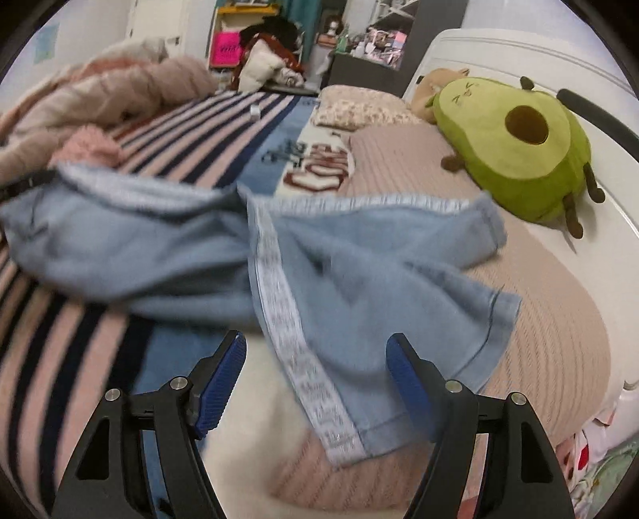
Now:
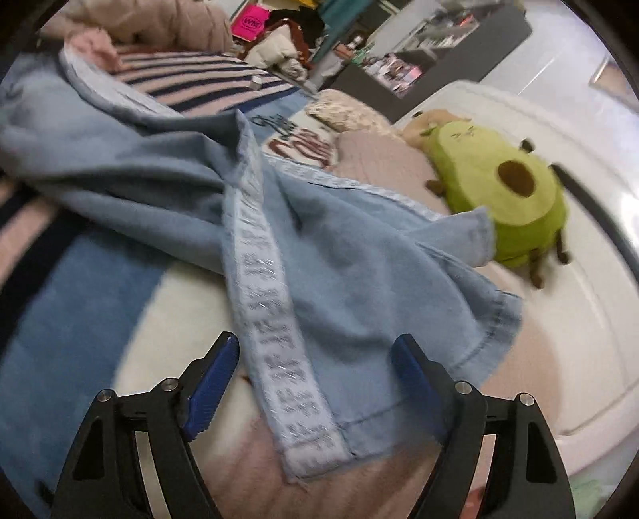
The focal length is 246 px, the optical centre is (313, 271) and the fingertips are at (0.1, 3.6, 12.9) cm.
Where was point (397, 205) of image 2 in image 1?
[408, 210]
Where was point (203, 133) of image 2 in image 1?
[218, 211]
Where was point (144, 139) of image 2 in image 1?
[172, 231]
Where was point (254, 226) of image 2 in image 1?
[275, 287]
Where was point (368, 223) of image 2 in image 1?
[365, 259]
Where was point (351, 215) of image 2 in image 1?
[349, 255]
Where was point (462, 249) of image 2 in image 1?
[467, 246]
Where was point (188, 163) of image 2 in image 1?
[214, 243]
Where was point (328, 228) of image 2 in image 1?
[335, 271]
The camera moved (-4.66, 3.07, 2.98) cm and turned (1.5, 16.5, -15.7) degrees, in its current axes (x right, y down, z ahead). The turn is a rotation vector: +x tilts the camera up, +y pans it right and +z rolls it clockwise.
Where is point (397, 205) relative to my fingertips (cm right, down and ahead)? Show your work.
Match in image 1: (408, 210)
Lens distortion: small
Corrected for the turn = (408, 210) rotated by (-1.5, -16.5, 15.7) degrees = (344, 237)
Parallax in x = 344 − 397 = -53 px
Pixels from centre = 344 − 313 = 31 px
Depth = (focal length × move right − pixels from centre × move ahead) / parallax = (246 × (-4.66) − 31 × 2.98) / (-53) = (-1146.36 − 92.38) / (-53) = -1238.74 / (-53) = 23.4 cm
Right of the camera ≈ 8.5 cm
Down from the camera ≈ -6.7 cm
Offset = (right, down, depth) − fingertips = (8.5, -6.7, 23.4) − (0.1, 3.6, 12.9) = (8.4, -10.3, 10.5) cm
Is that point where the fingertips would close? no
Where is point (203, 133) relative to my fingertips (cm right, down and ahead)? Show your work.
Match in image 1: (218, 211)
Lens distortion: too large to triangulate
Depth ≈ 16.6 cm
Right of the camera ≈ -9.2 cm
Down from the camera ≈ -11.4 cm
Offset = (right, down, depth) − fingertips = (-9.2, -11.4, 16.6) − (0.1, 3.6, 12.9) = (-9.3, -15.0, 3.7) cm
Is that point where the fingertips would close? no
